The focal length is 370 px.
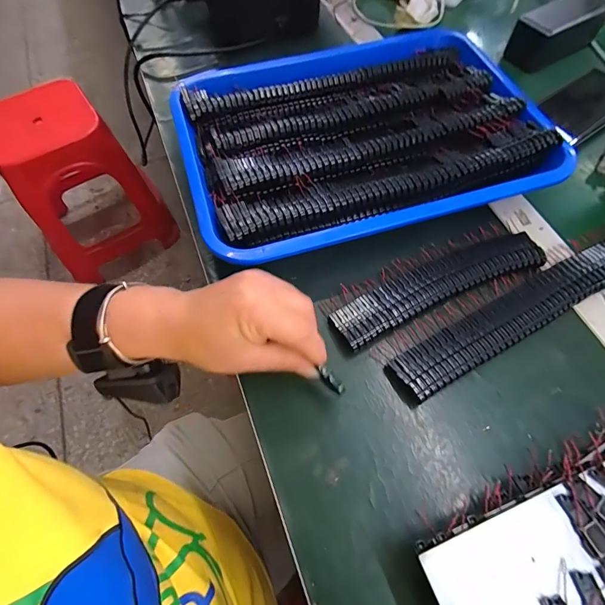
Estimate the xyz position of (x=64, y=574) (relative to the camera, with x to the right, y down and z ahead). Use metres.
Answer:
(-0.119, 0.137, 0.188)

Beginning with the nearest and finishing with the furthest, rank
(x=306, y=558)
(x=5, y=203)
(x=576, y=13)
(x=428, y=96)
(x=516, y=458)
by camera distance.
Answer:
1. (x=306, y=558)
2. (x=516, y=458)
3. (x=428, y=96)
4. (x=576, y=13)
5. (x=5, y=203)

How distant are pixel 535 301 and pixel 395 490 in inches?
7.81

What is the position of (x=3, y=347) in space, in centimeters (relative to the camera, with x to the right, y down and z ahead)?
(-22.6, 3.4, 28.4)

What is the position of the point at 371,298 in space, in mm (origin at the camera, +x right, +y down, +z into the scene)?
(60, -3, 324)

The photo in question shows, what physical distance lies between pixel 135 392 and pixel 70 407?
3.220ft

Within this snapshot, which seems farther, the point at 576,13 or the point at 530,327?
the point at 576,13

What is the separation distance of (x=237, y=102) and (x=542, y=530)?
1.446ft

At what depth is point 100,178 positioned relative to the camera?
1.491m

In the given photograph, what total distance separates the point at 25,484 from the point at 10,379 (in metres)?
0.157

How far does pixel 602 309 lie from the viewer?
0.330 metres

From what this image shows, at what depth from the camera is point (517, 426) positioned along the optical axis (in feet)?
0.934

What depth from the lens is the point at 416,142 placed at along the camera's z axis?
1.205 ft

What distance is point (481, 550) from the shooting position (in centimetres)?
21.8

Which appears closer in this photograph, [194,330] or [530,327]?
[194,330]

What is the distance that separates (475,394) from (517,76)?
47.5 cm

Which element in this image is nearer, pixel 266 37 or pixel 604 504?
pixel 604 504

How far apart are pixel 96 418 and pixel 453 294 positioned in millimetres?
1069

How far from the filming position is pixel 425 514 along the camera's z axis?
258 mm

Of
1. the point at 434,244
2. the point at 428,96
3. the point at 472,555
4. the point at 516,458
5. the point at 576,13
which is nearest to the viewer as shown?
the point at 472,555

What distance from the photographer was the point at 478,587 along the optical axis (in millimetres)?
211

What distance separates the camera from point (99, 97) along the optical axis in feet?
4.688

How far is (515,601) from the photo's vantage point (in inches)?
8.24
